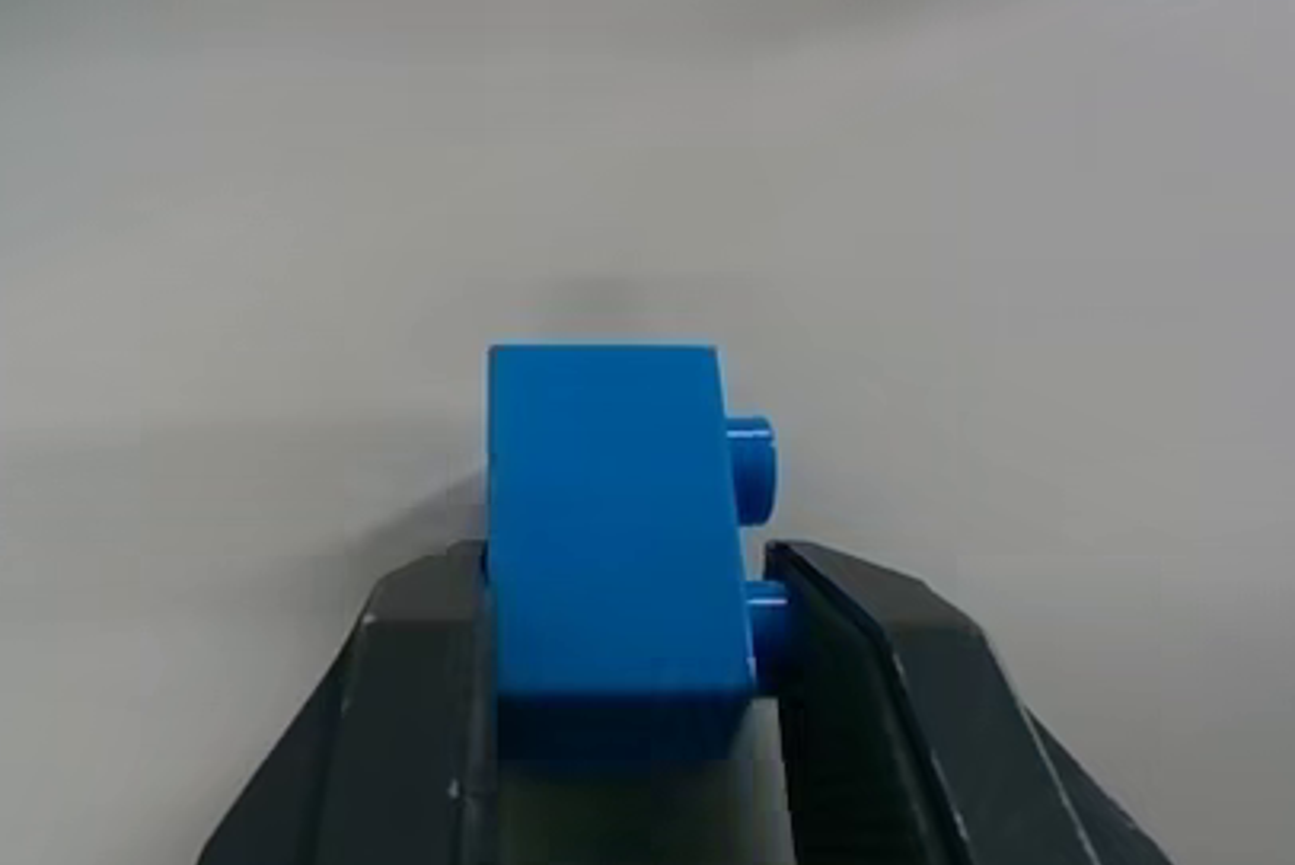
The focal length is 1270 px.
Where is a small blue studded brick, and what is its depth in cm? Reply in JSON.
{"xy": [614, 556], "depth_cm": 9.1}
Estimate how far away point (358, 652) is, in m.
0.074
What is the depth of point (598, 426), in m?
0.098
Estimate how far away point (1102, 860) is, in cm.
6.2
